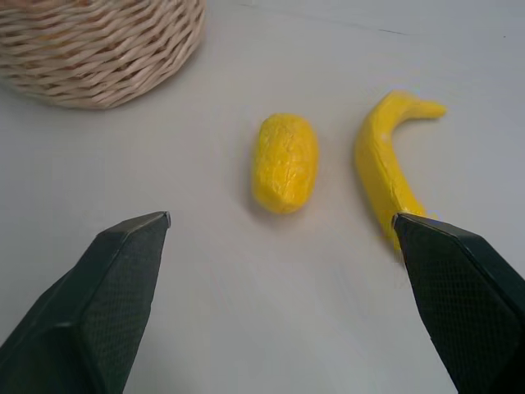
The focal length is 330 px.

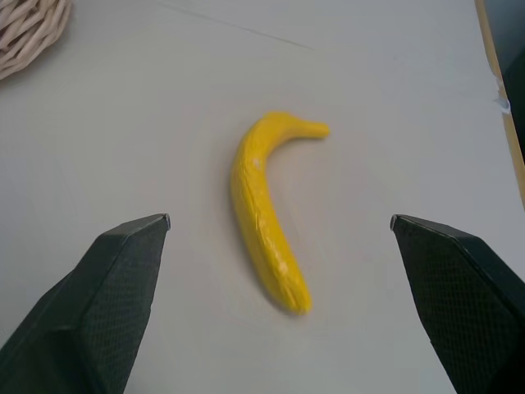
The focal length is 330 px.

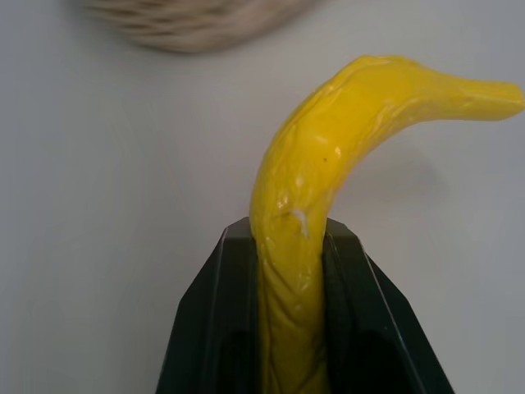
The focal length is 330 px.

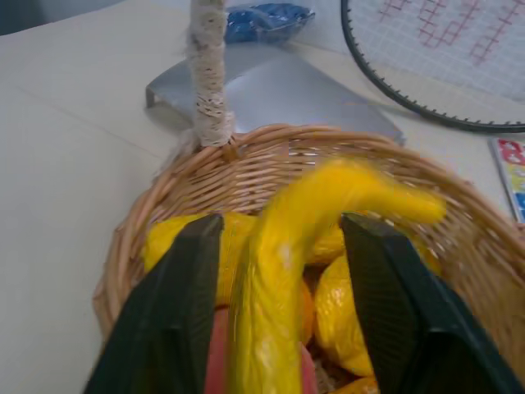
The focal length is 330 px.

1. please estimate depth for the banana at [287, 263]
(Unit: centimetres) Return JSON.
{"value_cm": 10.1}
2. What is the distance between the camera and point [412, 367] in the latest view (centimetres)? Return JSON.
{"value_cm": 6.2}
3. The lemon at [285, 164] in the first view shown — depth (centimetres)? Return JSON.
{"value_cm": 20.7}
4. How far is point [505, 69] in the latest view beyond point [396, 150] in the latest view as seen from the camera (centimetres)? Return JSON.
{"value_cm": 24.8}
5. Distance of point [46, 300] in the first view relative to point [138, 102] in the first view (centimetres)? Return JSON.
{"value_cm": 25.3}
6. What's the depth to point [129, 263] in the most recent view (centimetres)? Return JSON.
{"value_cm": 14.5}
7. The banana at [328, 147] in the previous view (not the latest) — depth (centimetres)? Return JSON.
{"value_cm": 7.2}
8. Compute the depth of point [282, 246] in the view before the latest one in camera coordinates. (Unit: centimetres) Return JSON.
{"value_cm": 6.6}
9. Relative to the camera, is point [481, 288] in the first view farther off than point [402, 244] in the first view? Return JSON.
{"value": false}
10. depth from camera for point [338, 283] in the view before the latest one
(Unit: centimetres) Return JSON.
{"value_cm": 6.2}
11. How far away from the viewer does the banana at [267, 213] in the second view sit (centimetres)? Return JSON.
{"value_cm": 19.4}
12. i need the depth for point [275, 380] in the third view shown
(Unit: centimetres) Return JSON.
{"value_cm": 6.3}
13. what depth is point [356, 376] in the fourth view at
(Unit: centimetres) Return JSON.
{"value_cm": 17.3}
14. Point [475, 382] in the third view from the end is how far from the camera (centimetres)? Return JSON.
{"value_cm": 6.4}
